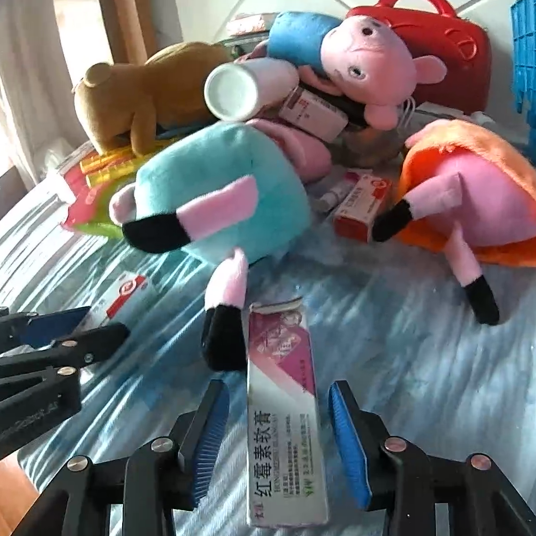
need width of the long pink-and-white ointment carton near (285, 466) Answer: Roughly 2.7 centimeters.
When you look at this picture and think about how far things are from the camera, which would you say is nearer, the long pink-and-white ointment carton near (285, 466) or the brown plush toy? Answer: The long pink-and-white ointment carton.
